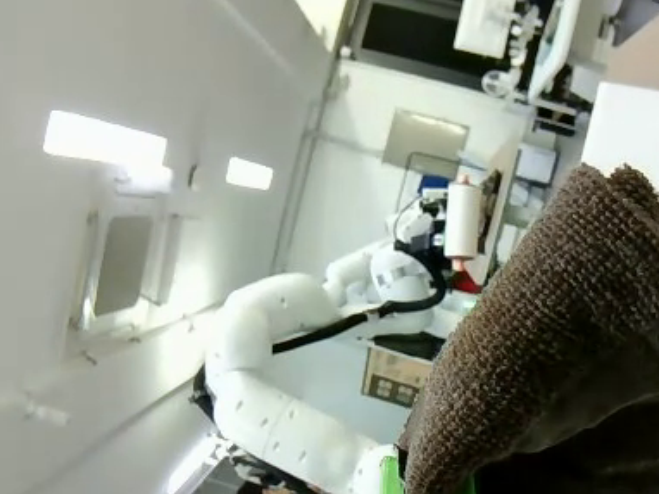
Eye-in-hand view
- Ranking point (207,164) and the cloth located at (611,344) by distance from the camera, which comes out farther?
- point (207,164)
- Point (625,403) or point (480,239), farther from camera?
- point (480,239)
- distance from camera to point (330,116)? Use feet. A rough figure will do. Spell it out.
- twenty feet
